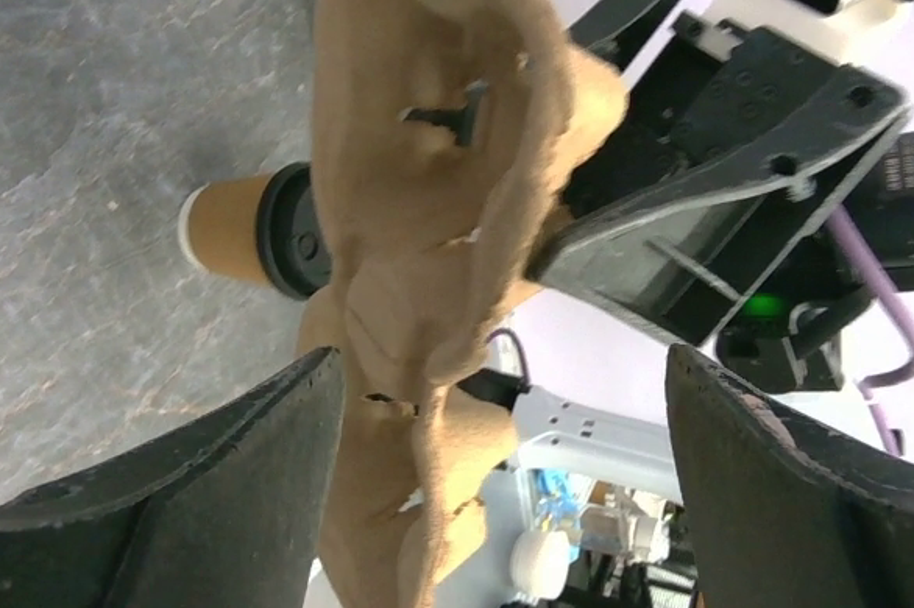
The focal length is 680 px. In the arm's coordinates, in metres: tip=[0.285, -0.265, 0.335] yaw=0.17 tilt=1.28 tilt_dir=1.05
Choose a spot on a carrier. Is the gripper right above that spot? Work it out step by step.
Carrier: pixel (431, 206)
Where the gripper would land: left of the picture
Offset right in the picture ≈ 0.040 m
Offset up in the picture ≈ 0.036 m
Picture right, in the arm's axes = (cos(yaw), sin(yaw)) = (cos(0.17), sin(0.17)) = (0.986, 0.169)
Picture up, in the arm's axes = (-sin(yaw), cos(yaw)) = (-0.169, 0.986)
Move = offset right × picture right + offset up × picture up = 0.040 × (0.986, 0.169) + 0.036 × (-0.169, 0.986) = (0.033, 0.042) m
New position = tip + move = (0.285, -0.265) + (0.033, 0.042) = (0.318, -0.223) m
Distance to move = √(0.033² + 0.042²) = 0.053 m
Lined up (within 0.02 m)? 0.053 ≥ 0.02, so no
